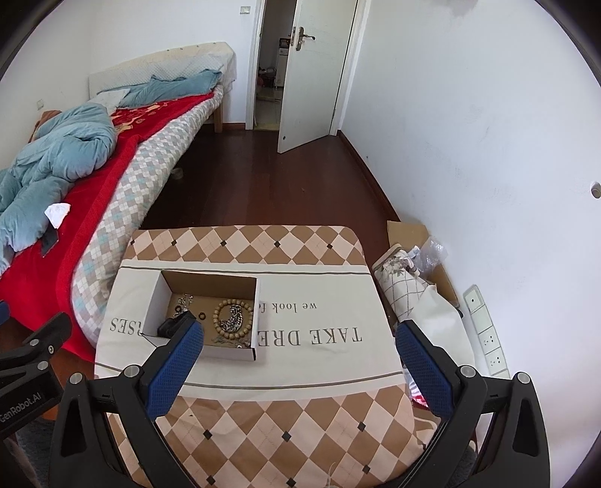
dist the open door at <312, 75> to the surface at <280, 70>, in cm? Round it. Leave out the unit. 321
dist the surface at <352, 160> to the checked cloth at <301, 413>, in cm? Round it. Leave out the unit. 196
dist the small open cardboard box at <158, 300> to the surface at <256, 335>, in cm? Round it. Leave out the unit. 19
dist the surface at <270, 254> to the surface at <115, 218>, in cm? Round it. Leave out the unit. 45
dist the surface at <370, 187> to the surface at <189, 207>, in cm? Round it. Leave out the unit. 124
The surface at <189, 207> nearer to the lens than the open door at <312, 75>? Yes.
